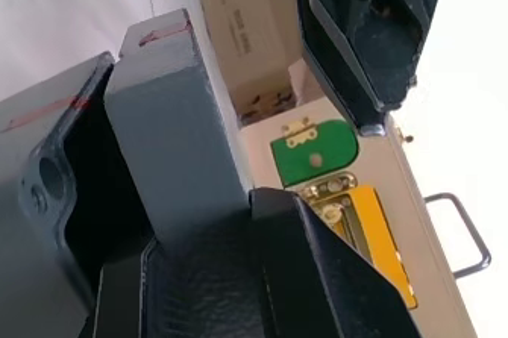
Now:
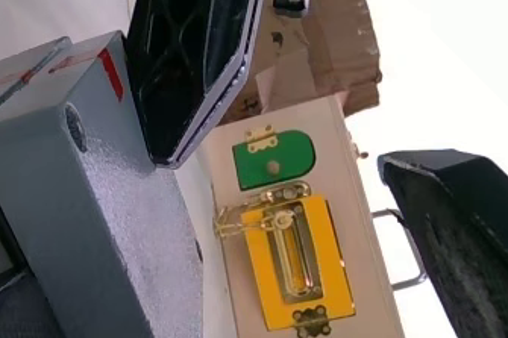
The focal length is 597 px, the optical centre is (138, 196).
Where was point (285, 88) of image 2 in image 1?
hidden
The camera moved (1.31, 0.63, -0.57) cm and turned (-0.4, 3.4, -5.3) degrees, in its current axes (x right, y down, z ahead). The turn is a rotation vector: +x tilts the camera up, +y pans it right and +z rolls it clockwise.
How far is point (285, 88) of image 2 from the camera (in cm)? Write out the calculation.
Same point in image 1: hidden, so can't triangulate
Depth by eye ~ 64.2 cm
